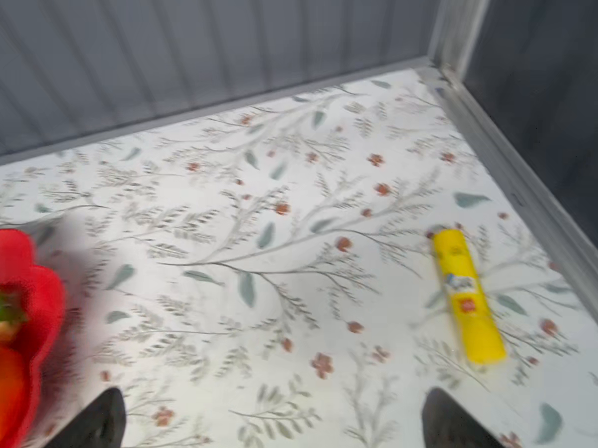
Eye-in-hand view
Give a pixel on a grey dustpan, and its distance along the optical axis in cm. not in view
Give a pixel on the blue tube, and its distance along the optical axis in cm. no blue tube visible
How much distance lies between the yellow tube seen at (467, 295) and the point at (404, 248), point to point? No need to be exact. 7 cm
